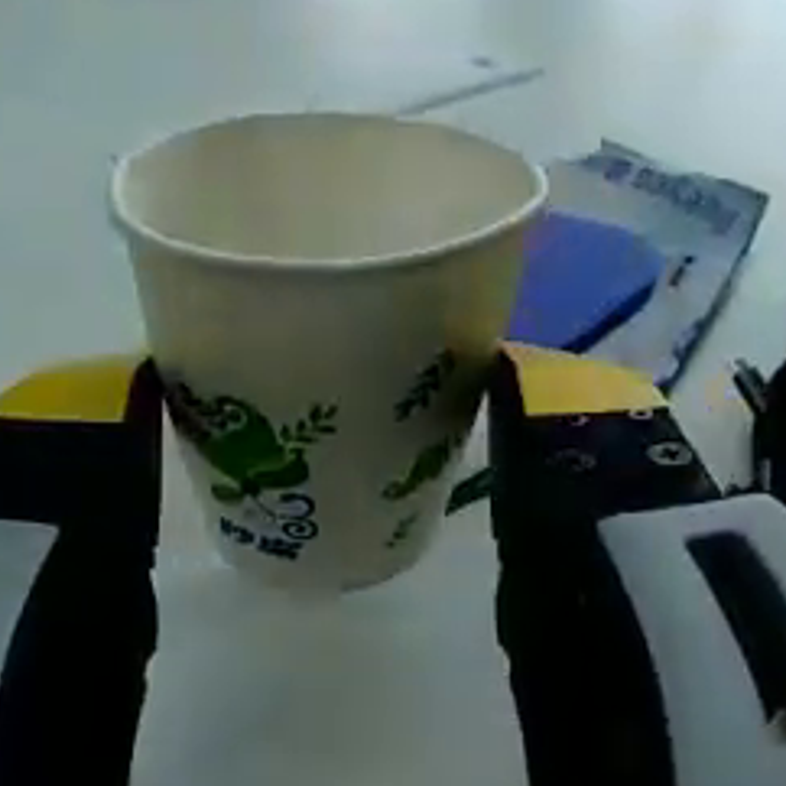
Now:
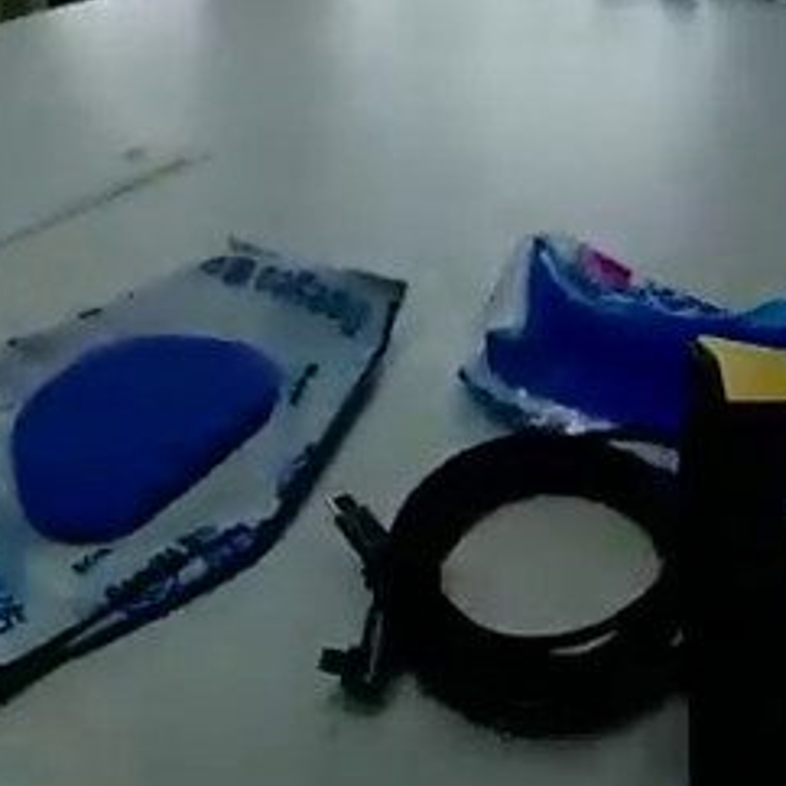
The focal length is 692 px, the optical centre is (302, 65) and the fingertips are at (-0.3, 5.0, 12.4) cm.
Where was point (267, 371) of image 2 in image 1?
[651, 257]
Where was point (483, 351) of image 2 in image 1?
out of view
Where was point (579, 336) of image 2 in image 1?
out of view
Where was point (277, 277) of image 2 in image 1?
[653, 179]
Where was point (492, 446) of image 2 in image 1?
out of view
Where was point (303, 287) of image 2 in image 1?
[679, 189]
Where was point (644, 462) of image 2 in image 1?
out of view
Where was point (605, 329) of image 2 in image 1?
out of view
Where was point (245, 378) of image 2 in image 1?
[634, 259]
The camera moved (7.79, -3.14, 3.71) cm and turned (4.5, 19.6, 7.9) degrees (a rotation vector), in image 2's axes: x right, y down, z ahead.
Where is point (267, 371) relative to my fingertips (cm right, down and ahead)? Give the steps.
Match in image 1: (651, 257)
Lens distortion: too large to triangulate
Depth ≈ 24.7 cm
Right of the camera ≈ -1.3 cm
Down from the camera ≈ 11.8 cm
From the fingertips = (right, down, depth) − fingertips = (-1.3, 11.8, 24.7) − (-0.3, 5.0, 12.4) = (-1.0, 6.8, 12.3) cm
Would closing now pinch that exact spot? no
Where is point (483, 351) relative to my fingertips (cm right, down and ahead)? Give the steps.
Match in image 1: out of view, so can't triangulate
Depth ≈ 23.9 cm
Right of the camera ≈ 6.8 cm
Down from the camera ≈ 10.8 cm
From the fingertips = (right, down, depth) − fingertips = (6.8, 10.8, 23.9) − (-0.3, 5.0, 12.4) = (7.1, 5.8, 11.5) cm
Would closing now pinch that exact spot? no
